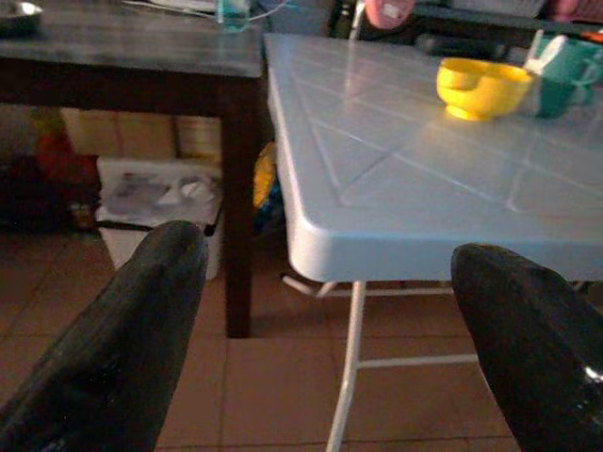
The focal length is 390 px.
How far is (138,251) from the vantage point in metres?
0.082

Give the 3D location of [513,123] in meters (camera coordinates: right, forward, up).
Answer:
(0.256, 0.471, 0.125)

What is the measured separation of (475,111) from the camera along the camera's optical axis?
44.3cm

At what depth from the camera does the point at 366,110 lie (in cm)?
45.0

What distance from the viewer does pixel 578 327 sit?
0.212ft

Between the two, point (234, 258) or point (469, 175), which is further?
point (234, 258)

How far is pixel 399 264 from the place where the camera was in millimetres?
247

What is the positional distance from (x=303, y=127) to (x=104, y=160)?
896 mm

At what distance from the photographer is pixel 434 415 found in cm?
87.0

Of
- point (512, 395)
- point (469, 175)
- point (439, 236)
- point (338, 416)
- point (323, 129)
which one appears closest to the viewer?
point (512, 395)

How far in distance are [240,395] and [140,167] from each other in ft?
2.194

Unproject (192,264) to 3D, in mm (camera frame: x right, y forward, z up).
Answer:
(-26, 89, -9)

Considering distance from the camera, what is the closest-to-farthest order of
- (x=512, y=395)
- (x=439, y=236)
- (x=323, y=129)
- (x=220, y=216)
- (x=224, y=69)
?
(x=512, y=395) < (x=439, y=236) < (x=323, y=129) < (x=224, y=69) < (x=220, y=216)

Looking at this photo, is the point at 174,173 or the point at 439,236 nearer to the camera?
the point at 439,236

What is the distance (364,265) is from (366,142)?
0.539ft

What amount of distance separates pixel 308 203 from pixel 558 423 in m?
0.217

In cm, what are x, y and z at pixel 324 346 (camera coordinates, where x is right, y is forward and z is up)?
(4.9, 98.3, -31.1)

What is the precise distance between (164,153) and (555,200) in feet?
3.320

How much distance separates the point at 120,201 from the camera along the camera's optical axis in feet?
3.189

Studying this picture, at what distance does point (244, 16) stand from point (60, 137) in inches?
26.97

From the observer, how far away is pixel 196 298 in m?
0.093

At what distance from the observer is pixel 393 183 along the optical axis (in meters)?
0.307

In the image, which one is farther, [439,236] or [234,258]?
[234,258]
